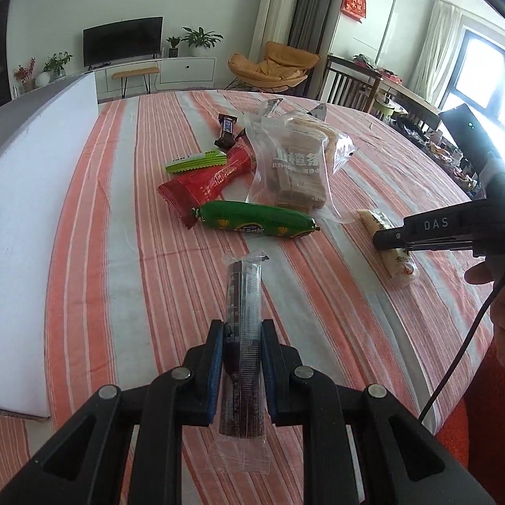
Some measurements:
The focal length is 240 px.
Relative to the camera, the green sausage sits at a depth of 0.188m.
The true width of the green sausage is 0.024m.
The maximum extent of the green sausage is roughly 0.107m.
